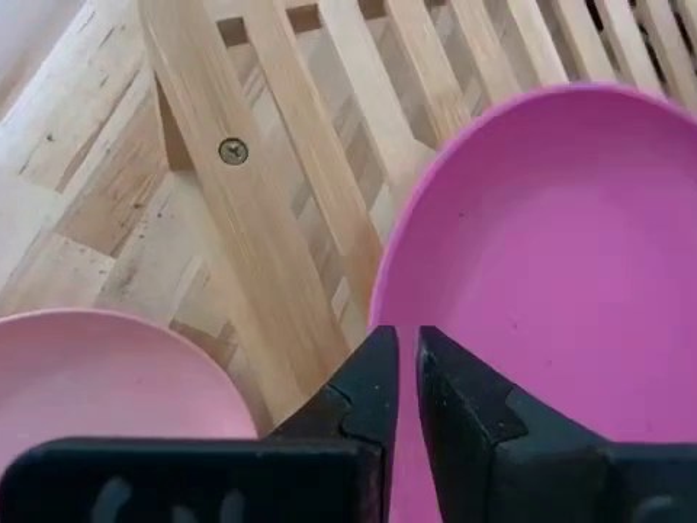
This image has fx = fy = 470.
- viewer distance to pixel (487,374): 8 centimeters
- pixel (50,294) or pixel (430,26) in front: pixel (430,26)
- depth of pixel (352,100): 16 centimeters
